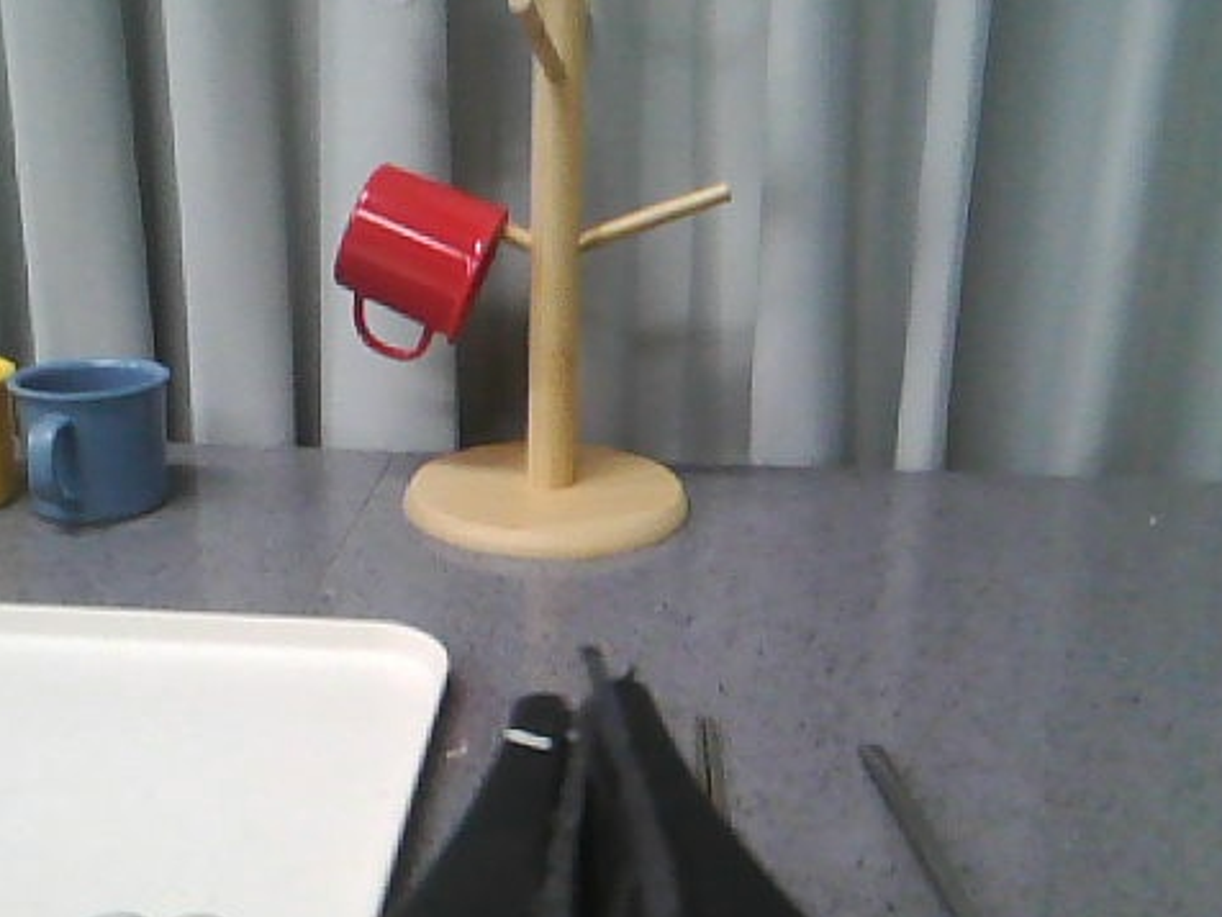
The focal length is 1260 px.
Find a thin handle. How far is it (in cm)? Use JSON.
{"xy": [50, 432], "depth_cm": 60.4}
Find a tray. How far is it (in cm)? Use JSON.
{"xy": [73, 843], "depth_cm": 37.8}
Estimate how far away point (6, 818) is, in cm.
39.0
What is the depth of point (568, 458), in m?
0.66
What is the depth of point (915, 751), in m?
0.44
